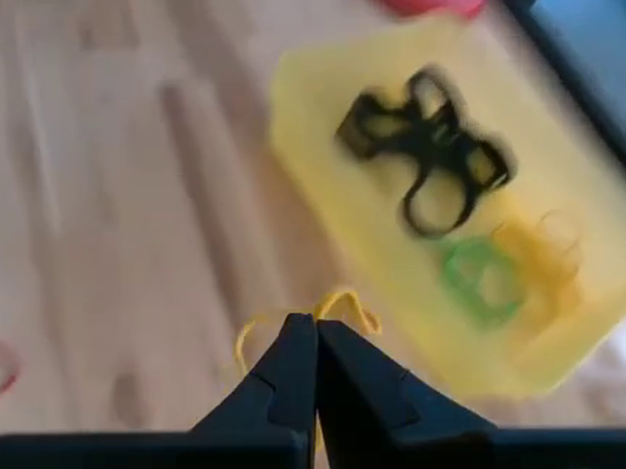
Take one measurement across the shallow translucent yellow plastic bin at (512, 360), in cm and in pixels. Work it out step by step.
True size ≈ 28.3 cm
Edges: (348, 40), (589, 352)
Apparent size = √((589 - 348)² + (352 - 40)²) = 394 px
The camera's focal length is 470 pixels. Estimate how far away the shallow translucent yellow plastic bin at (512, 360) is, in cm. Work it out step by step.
Distance = focal length · true size / apparent size = 470 · 28.3 / 394 = 33.8 cm
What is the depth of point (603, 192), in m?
0.39
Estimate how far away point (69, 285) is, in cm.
26.9
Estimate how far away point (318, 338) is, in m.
0.09
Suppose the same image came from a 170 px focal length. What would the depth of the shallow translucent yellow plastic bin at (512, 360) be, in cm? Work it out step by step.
Distance = focal length · true size / apparent size = 170 · 28.3 / 394 = 12.2 cm
